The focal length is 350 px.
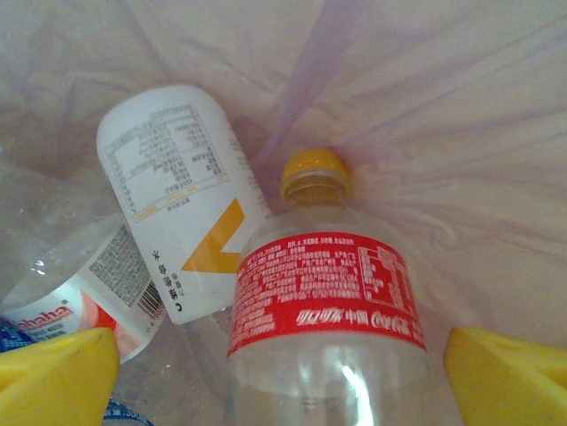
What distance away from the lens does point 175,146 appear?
153 mm

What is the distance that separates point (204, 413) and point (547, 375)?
0.25 m

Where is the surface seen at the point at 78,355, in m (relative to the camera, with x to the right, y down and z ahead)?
(-0.045, 0.031, 0.075)

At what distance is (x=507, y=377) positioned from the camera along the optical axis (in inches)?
2.76

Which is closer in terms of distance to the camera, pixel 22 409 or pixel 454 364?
pixel 22 409

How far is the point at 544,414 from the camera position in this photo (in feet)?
0.20

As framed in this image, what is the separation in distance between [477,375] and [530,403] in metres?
0.02

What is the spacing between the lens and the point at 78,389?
2.97 inches

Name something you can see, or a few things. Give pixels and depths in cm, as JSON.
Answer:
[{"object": "white bottle", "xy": [181, 196], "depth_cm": 15.0}]

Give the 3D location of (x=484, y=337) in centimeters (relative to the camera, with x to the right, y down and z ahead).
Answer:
(4.8, 2.9, 8.3)

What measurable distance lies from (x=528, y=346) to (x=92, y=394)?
0.10 meters

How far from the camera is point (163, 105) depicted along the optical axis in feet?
0.51

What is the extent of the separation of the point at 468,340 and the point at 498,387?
0.01 metres

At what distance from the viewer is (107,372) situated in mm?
87

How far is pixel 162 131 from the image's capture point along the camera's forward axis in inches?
6.02

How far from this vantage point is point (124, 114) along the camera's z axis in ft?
0.50
